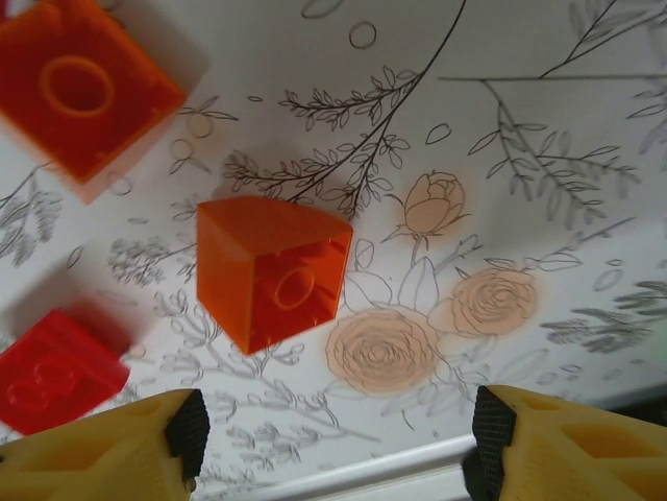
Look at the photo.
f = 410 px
Pointing the fingers straight at the orange lego located at (x=272, y=256) calls for a shift of 1.6 centimetres left and 3.0 centimetres up.
For the fingertips to be even with the orange lego located at (x=272, y=256), the arm must advance 1.6 centimetres.
